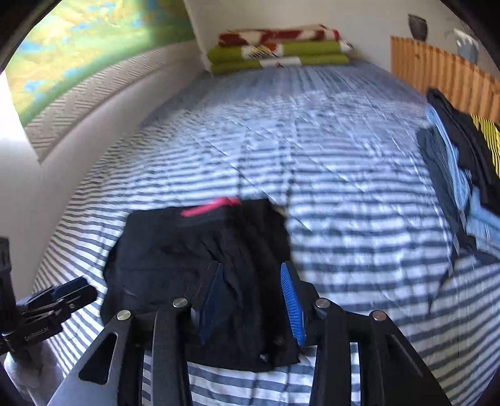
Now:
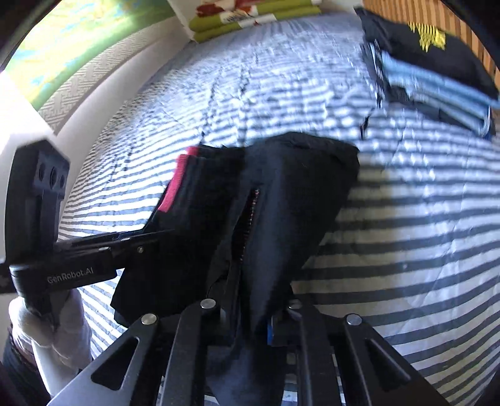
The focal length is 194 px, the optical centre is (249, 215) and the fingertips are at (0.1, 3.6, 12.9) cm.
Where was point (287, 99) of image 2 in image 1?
[354, 234]
